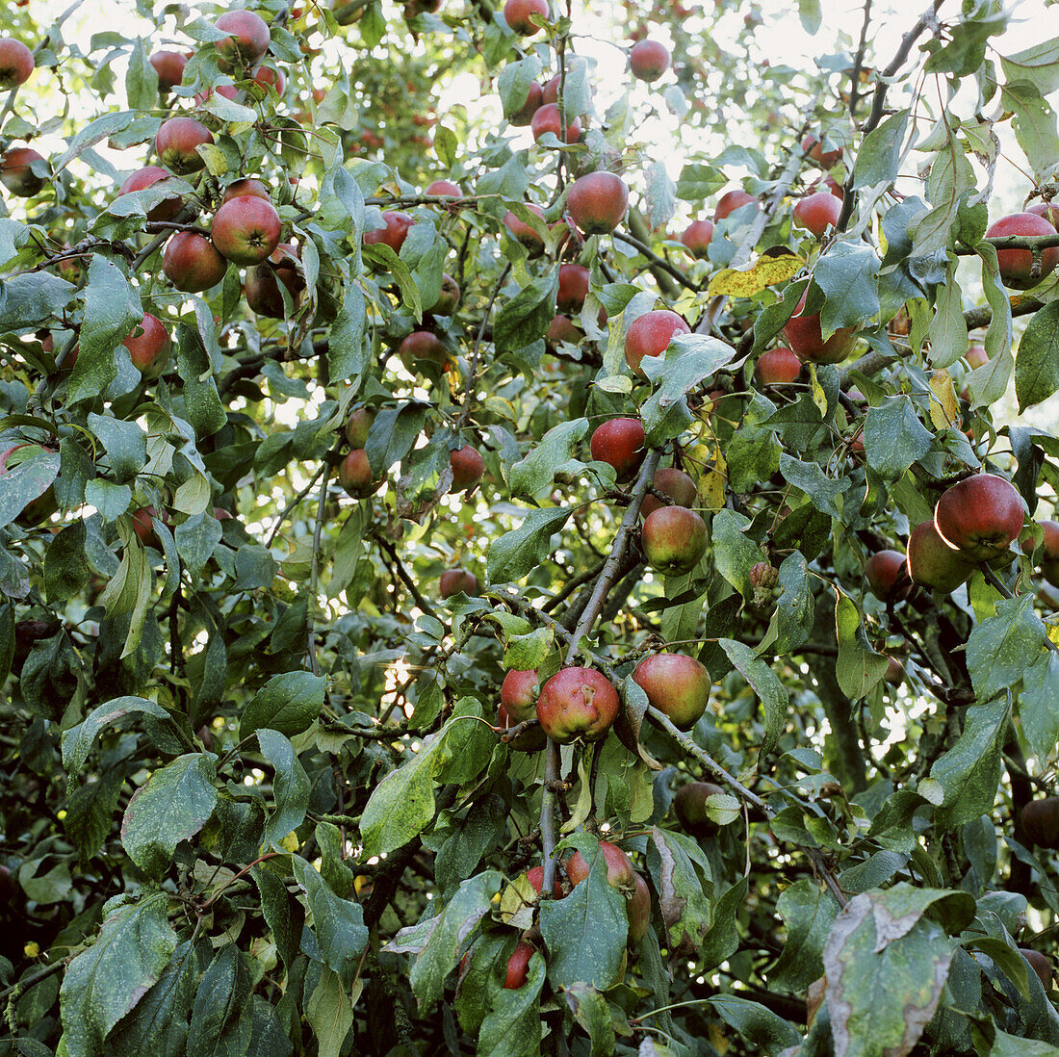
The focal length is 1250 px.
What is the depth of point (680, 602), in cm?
103.8
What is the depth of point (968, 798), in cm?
85.5
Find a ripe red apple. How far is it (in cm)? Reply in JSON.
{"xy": [980, 517], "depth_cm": 95.8}
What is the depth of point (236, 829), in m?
0.933
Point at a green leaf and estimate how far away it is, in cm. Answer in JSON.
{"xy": [332, 922], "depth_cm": 84.8}
